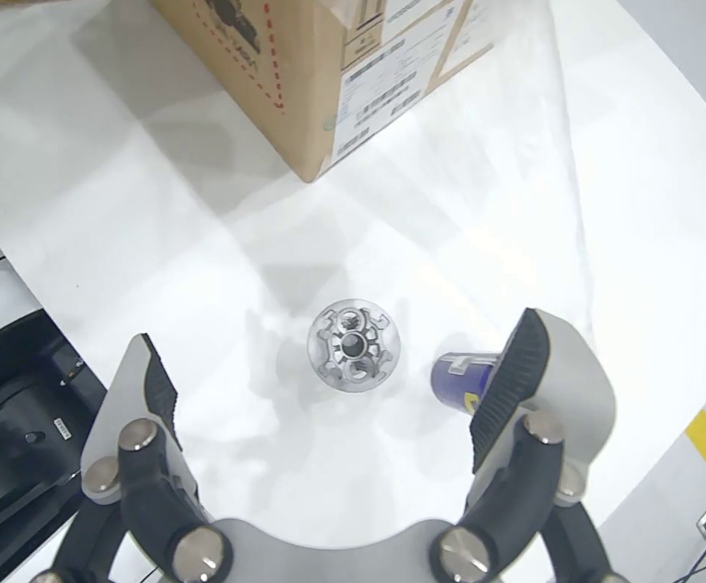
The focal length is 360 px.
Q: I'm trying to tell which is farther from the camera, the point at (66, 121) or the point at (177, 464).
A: The point at (66, 121)
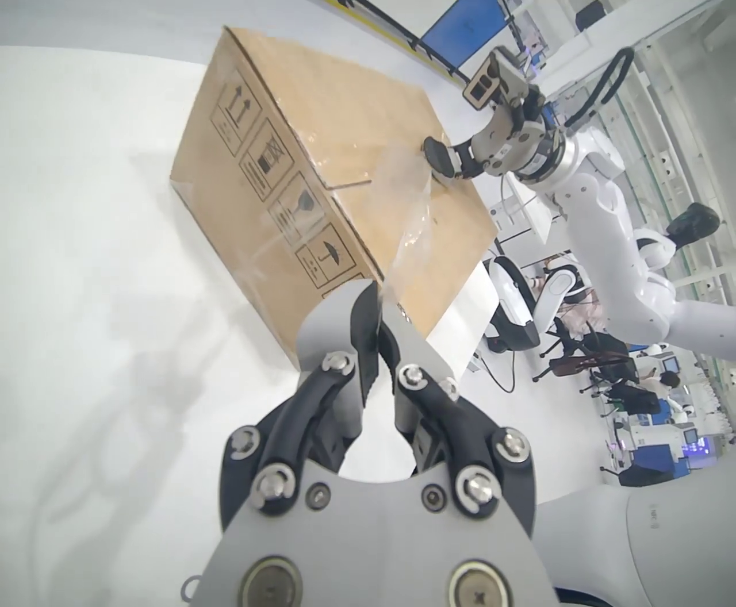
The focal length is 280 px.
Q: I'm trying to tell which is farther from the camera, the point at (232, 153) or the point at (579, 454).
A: The point at (579, 454)
